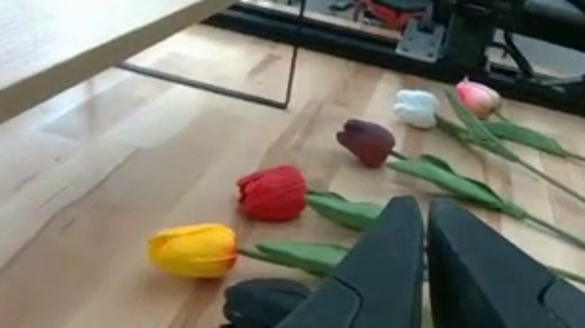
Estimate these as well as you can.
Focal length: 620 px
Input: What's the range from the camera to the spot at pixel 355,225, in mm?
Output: approx. 426 mm
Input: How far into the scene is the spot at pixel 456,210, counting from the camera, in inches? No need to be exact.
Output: approx. 4 in
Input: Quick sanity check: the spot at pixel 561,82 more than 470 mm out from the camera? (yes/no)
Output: yes
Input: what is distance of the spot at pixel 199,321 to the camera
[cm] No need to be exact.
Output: approx. 34 cm
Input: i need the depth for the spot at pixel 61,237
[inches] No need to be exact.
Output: approx. 15 in
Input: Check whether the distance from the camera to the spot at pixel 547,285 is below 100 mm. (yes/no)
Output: yes
